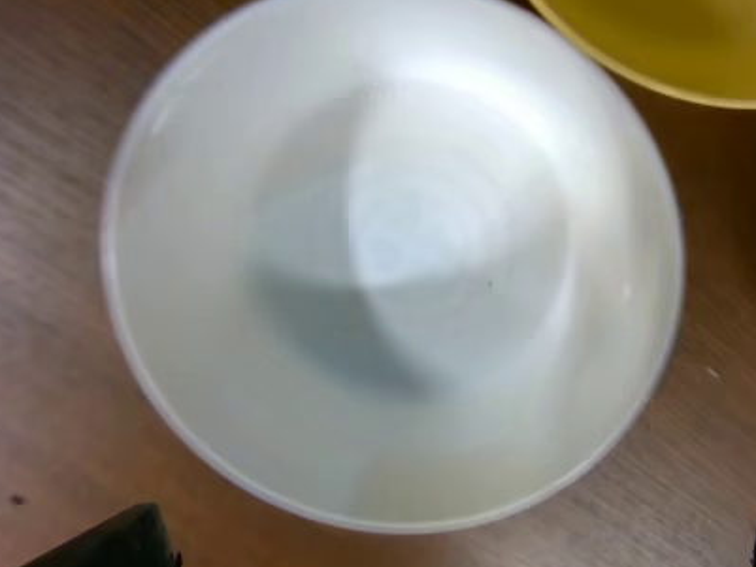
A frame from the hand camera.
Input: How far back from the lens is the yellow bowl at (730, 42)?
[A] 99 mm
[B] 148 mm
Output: [B]
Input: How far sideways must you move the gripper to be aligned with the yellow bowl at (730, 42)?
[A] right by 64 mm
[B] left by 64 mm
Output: [A]
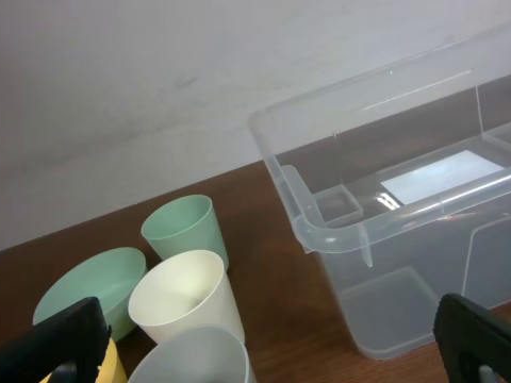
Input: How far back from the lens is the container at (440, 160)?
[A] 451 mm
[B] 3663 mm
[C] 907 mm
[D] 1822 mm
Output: [A]
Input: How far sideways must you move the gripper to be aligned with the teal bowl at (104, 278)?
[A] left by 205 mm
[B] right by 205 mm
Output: [A]
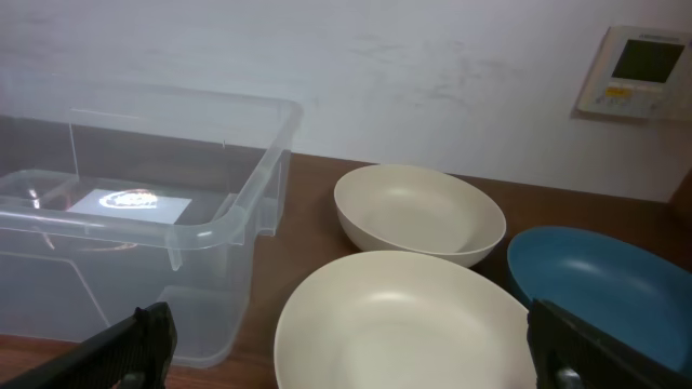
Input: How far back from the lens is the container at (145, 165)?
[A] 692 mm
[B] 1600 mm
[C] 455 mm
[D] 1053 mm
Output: [C]
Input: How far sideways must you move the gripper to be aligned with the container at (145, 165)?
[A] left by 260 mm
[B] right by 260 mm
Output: [A]
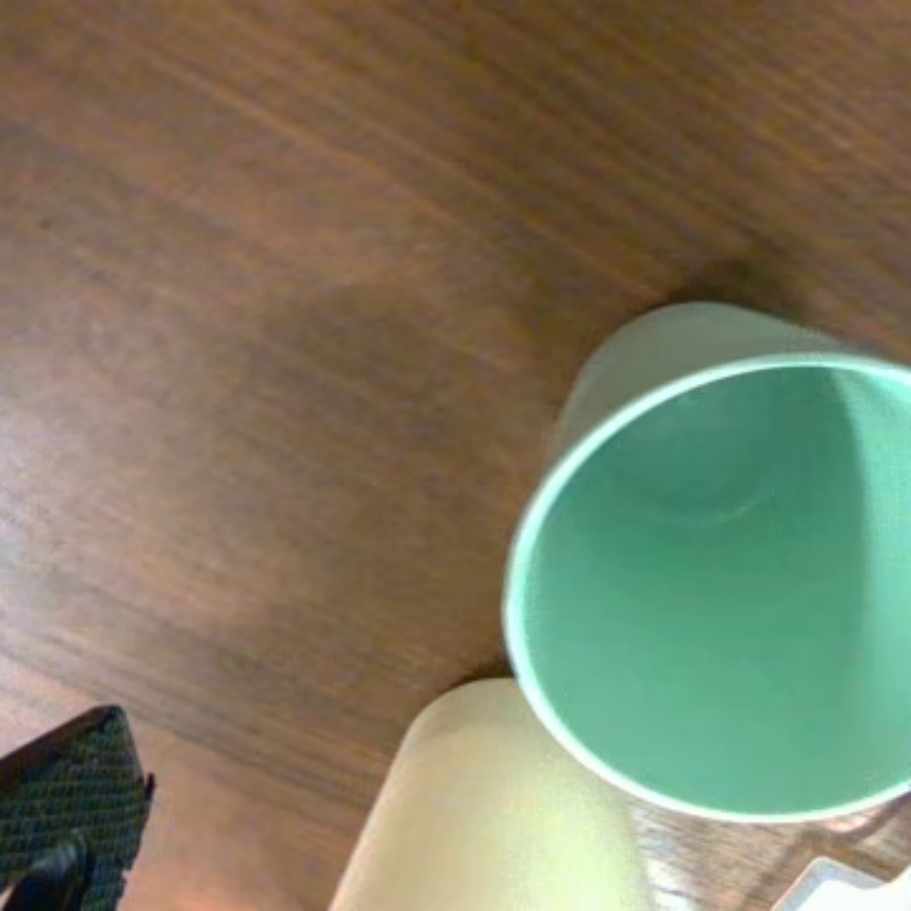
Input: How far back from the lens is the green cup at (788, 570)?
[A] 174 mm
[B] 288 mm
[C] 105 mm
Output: [A]
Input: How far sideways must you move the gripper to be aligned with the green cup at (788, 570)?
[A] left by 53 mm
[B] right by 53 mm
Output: [B]
